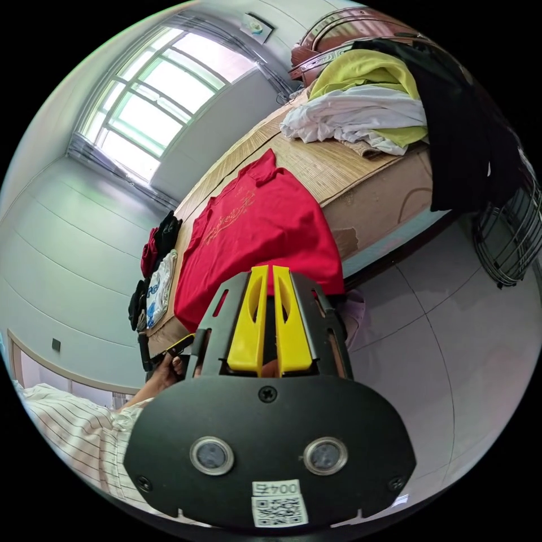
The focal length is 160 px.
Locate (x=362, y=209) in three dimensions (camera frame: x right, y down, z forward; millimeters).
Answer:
(179, -130, 271)

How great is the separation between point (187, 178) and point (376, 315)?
9.433ft

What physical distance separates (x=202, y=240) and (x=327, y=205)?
20.96 inches

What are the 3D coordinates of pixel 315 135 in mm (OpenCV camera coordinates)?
(139, -447, 379)

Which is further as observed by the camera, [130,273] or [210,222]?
[130,273]

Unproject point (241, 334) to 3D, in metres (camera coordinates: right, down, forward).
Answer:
(-0.015, 0.028, 0.071)

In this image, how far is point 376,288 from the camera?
70.5 centimetres

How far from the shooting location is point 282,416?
0.038 meters

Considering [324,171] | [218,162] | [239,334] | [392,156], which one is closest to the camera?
[239,334]

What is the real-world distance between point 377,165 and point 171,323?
0.830m

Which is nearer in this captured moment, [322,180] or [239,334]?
[239,334]

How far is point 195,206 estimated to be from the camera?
40.26 inches

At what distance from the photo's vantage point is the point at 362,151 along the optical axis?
242 mm

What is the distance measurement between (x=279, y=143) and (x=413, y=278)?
91.2 centimetres

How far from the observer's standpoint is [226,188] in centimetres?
70.5

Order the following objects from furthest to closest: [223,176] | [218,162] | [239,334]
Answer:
[218,162]
[223,176]
[239,334]

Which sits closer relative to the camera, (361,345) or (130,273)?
(361,345)

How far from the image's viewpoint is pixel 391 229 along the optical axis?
28.7 centimetres

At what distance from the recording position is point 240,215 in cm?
48.1

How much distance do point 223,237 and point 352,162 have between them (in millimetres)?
419

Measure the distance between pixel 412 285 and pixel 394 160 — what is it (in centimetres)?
65.0

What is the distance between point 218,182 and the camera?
2.962 feet

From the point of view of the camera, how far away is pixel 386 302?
0.650 m
